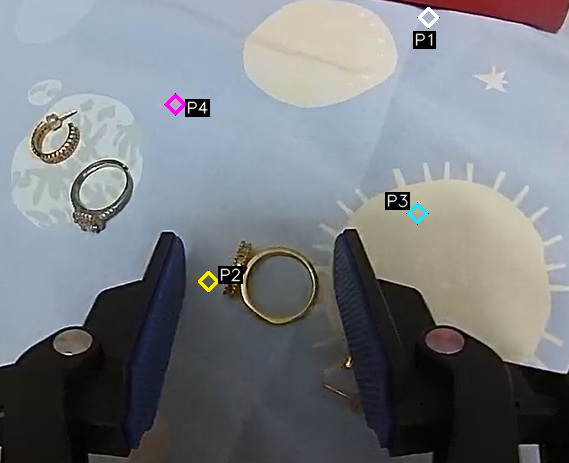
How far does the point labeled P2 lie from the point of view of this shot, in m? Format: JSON {"estimate_m": 0.137}
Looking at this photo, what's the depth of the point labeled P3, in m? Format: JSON {"estimate_m": 0.136}
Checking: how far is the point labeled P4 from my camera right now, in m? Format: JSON {"estimate_m": 0.159}
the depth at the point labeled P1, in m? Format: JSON {"estimate_m": 0.159}
